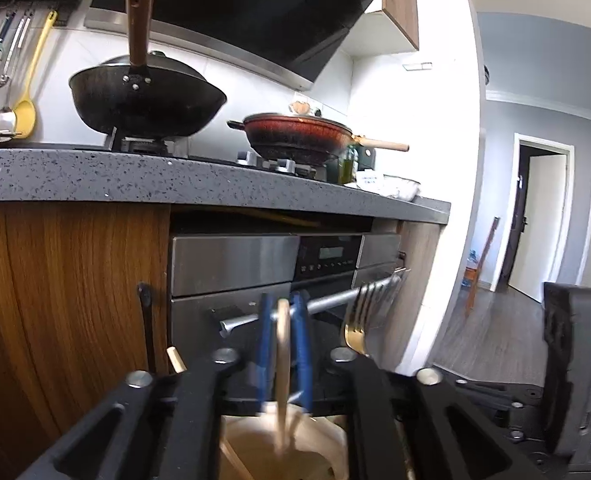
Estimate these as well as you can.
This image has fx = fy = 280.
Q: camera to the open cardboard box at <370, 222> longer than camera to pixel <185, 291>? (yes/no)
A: This photo doesn't show any open cardboard box.
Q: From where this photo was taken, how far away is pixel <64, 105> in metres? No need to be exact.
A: 0.48 m from the camera.
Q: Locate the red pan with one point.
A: <297, 135>
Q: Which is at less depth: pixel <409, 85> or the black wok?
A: Closer: the black wok
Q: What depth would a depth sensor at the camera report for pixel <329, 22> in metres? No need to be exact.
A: Its depth is about 0.79 m.
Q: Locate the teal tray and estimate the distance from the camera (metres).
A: I can't find the teal tray in this picture.
